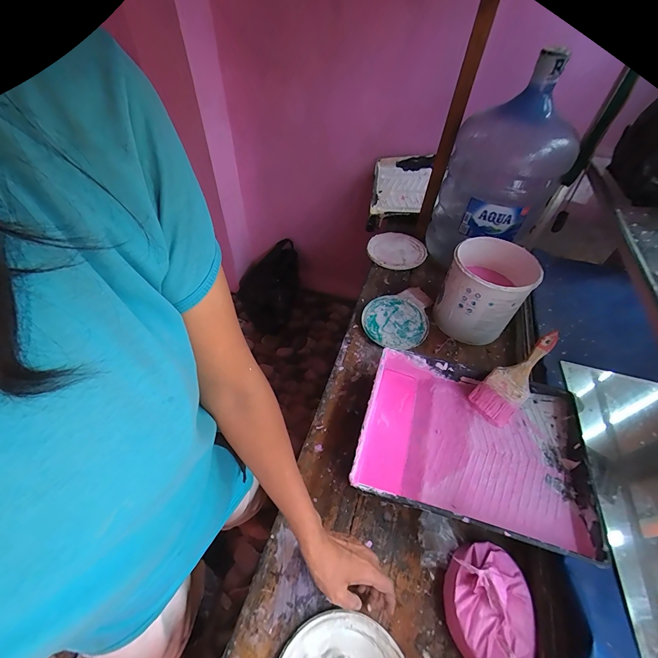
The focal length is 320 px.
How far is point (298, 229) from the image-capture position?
1617 mm

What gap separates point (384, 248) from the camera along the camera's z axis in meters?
1.014

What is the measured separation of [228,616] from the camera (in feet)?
3.286

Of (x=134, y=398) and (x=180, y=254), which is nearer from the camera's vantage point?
(x=134, y=398)

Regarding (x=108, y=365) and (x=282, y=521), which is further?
(x=282, y=521)

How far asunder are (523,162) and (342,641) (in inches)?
35.37

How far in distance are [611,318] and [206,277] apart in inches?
35.81

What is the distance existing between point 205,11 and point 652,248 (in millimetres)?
1547

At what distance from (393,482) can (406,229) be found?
0.795 meters

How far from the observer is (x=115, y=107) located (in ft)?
0.504

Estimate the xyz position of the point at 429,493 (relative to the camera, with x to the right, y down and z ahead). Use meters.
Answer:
(0.161, 0.264, 0.513)

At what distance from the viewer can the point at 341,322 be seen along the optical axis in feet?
5.751

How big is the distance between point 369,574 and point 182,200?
466 millimetres

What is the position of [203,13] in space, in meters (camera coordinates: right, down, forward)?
(-0.459, -1.151, 1.166)

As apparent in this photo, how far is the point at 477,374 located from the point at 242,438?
0.466m

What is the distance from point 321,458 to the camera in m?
0.581

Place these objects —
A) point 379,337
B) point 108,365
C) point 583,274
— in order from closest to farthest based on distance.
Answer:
point 108,365
point 379,337
point 583,274

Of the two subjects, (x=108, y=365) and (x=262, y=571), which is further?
(x=262, y=571)

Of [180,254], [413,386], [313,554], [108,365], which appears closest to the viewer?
[108,365]

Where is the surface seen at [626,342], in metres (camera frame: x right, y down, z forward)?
(0.641, 0.029, 0.689)

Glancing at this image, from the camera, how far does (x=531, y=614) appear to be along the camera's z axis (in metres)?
0.429

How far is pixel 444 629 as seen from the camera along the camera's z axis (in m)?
0.440

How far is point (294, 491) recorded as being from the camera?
387 mm
